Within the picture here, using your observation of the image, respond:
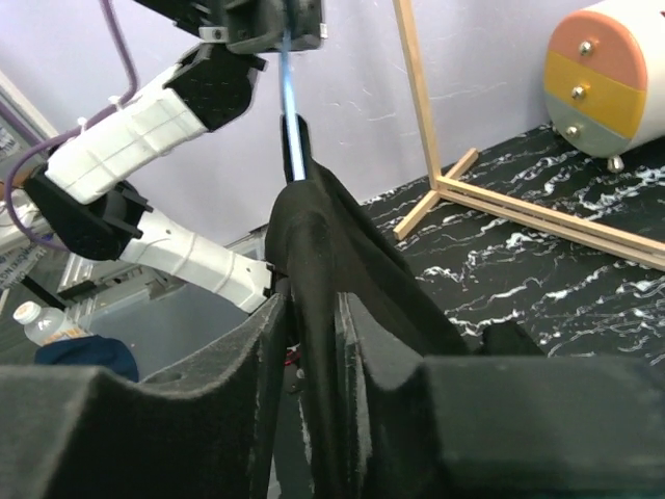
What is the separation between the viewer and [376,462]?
0.063 meters

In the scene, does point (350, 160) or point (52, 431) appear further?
point (350, 160)

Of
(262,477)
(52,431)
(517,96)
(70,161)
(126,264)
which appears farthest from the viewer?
(126,264)

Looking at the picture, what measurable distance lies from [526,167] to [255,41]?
2.326 feet

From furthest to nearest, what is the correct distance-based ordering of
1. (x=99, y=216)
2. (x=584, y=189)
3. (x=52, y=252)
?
(x=52, y=252), (x=584, y=189), (x=99, y=216)

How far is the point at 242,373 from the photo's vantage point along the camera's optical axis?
0.079 meters

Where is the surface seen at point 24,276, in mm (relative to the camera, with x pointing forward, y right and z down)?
(1472, -1125, 82)

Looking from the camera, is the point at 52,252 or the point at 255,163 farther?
the point at 52,252

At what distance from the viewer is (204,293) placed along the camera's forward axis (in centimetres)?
85.5

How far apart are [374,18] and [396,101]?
158 mm

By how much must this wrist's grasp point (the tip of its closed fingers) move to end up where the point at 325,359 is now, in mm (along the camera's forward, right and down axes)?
(-17, 6, 17)

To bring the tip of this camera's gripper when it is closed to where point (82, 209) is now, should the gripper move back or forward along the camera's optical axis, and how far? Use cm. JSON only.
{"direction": "forward", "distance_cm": 28.7}

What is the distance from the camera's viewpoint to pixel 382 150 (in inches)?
33.96

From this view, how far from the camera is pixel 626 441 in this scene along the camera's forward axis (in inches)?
1.19

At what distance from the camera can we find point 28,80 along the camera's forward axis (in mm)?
626

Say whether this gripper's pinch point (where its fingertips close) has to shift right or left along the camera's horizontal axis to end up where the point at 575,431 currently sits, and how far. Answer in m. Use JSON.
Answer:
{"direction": "right", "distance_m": 0.026}

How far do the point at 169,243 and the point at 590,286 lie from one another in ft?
1.942

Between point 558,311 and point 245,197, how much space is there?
0.614 m

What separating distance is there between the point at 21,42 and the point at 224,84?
1.540 feet

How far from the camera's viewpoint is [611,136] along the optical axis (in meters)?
0.662

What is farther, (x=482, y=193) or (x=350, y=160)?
(x=350, y=160)

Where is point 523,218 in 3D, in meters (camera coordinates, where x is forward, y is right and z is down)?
(0.694, 0.324, -0.059)

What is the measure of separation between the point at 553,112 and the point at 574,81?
0.091 meters

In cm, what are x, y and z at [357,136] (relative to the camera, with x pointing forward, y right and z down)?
(82.7, 5.0, -23.6)

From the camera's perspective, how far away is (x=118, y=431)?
39 millimetres

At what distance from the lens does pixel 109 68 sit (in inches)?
25.22

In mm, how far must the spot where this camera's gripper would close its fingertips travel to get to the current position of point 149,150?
329
